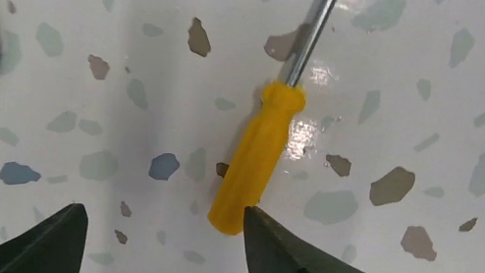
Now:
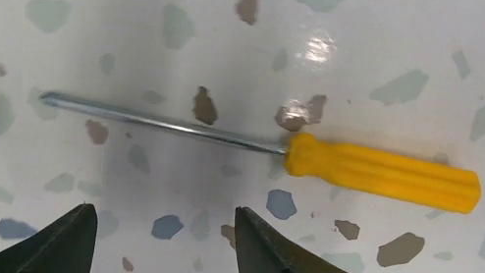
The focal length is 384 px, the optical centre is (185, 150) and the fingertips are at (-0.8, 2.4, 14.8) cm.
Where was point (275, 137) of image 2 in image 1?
[265, 67]
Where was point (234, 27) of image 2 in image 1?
out of view
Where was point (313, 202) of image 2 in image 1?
[305, 136]
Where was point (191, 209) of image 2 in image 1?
[188, 146]
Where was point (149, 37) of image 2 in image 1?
out of view
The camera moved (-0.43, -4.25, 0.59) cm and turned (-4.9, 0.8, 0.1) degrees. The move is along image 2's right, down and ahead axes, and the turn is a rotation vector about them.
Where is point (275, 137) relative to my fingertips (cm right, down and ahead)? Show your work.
In image 1: (265, 67)
Lens distortion: small
With the camera's turn undone = (265, 67) rotated by (4.9, -0.8, -0.1) degrees = (261, 32)
Shift in y = 32 − 137 = -105 px
Pixels from centre = 32 − 150 = -118 px
Depth = (focal length × move down − pixels from centre × move ahead) / shift = (384 × (-4.25) − (-118) × 0.59) / (-105) = (-1632 − (-69.62)) / (-105) = -1562.38 / (-105) = 14.9 cm
Right of the camera = (x − centre x) × depth / focal length = (275 − 185) × 14.9 / 384 = 3.5 cm
Down from the camera = (y − centre y) × depth / focal length = (137 − 150) × 14.9 / 384 = -0.5 cm
Offset = (right, down, depth) − fingertips = (3.5, -0.5, 14.9) − (-0.8, 2.4, 14.8) = (4.3, -2.9, 0.1) cm
Between the fingers? no
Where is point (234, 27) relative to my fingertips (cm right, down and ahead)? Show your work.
In image 1: out of view, so can't triangulate
Estimated depth ≈ 13.2 cm
Right of the camera = (x − centre x) × depth / focal length = (234 − 185) × 13.2 / 384 = 1.7 cm
Down from the camera = (y − centre y) × depth / focal length = (27 − 150) × 13.2 / 384 = -4.2 cm
Offset = (right, down, depth) − fingertips = (1.7, -4.2, 13.2) − (-0.8, 2.4, 14.8) = (2.5, -6.6, -1.6) cm
Between the fingers? no
